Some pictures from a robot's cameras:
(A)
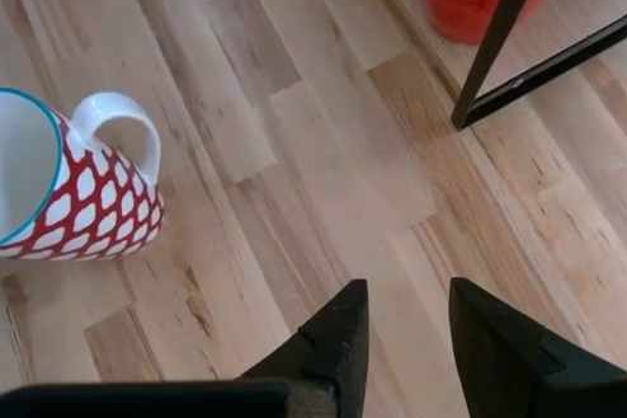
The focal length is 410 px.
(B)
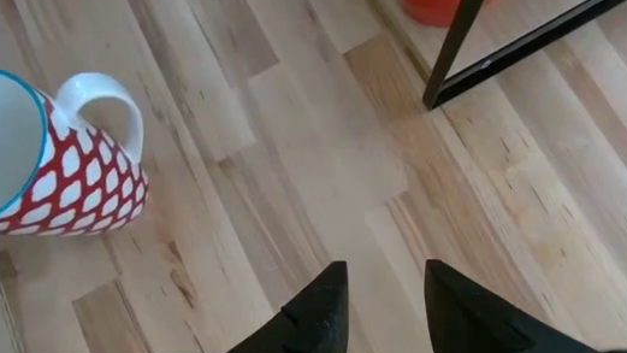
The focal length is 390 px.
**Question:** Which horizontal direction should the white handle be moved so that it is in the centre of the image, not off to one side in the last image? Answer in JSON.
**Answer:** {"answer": "right"}

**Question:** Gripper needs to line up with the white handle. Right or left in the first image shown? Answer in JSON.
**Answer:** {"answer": "left"}

